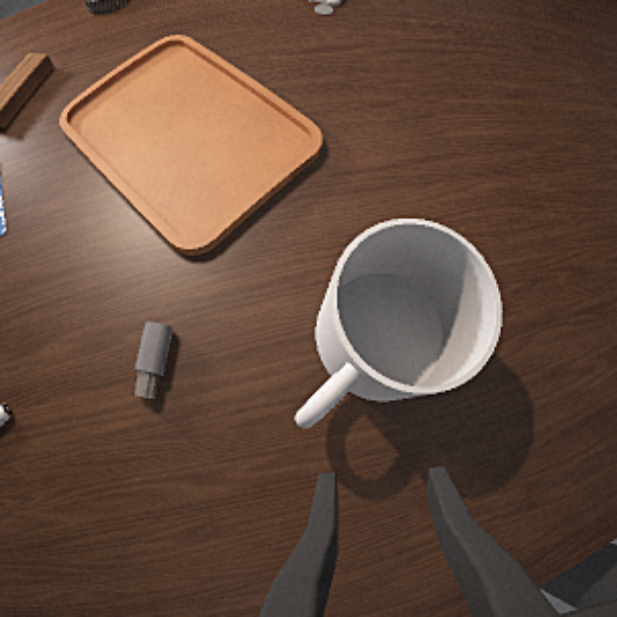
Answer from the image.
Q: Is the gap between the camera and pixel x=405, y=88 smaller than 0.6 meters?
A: Yes.
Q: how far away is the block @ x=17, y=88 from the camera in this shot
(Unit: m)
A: 0.283 meters.
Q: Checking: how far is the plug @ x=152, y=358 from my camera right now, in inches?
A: 9.4 inches.
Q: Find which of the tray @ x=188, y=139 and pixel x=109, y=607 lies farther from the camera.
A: The tray @ x=188, y=139.
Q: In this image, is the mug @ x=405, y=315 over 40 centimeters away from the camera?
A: No.
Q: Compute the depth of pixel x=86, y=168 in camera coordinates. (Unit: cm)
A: 28.6 centimeters.
